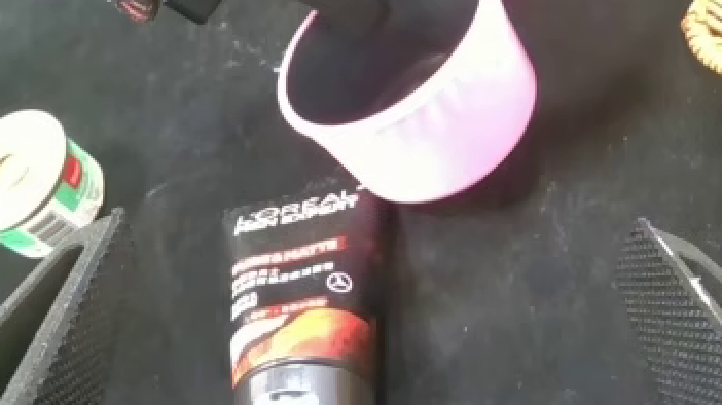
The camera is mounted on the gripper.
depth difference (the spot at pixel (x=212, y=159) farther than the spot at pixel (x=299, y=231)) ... 56 millimeters
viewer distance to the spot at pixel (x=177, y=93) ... 350 millimeters
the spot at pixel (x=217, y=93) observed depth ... 342 millimeters
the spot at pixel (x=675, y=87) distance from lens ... 271 millimeters
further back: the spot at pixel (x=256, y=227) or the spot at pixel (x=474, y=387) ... The spot at pixel (x=256, y=227)
